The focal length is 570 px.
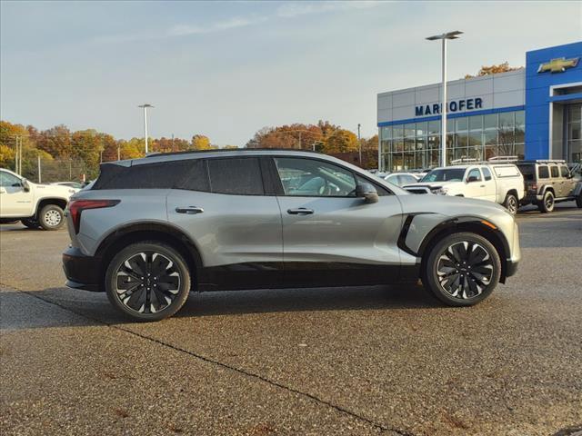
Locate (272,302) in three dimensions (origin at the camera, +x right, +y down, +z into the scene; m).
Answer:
(-0.22, 0.98, 6.60)

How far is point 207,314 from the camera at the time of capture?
19.9 ft

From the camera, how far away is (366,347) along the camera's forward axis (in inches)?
186

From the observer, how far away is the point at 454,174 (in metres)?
18.8

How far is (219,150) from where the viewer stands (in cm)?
604

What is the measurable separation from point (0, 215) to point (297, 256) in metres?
14.0

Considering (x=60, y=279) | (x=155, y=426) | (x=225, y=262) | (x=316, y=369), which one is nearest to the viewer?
(x=155, y=426)

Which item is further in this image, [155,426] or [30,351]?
[30,351]

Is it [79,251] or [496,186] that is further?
[496,186]

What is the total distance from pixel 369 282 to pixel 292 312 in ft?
2.88

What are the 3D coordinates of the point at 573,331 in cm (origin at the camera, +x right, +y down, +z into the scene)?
(250, 101, 500)

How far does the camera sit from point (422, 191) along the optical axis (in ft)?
25.5

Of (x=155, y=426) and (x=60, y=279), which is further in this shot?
(x=60, y=279)

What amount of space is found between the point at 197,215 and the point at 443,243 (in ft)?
8.36

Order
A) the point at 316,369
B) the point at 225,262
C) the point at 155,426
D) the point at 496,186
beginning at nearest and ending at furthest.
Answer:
1. the point at 155,426
2. the point at 316,369
3. the point at 225,262
4. the point at 496,186

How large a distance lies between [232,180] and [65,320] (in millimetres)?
2273

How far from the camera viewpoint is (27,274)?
350 inches

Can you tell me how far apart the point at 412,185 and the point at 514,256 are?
10778mm

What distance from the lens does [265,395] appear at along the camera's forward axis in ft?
12.3

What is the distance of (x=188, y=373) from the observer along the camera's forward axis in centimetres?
421

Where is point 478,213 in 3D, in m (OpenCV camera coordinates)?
(1.99, -0.04, 5.98)

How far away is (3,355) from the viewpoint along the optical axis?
473 centimetres

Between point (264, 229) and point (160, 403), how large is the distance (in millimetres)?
2363
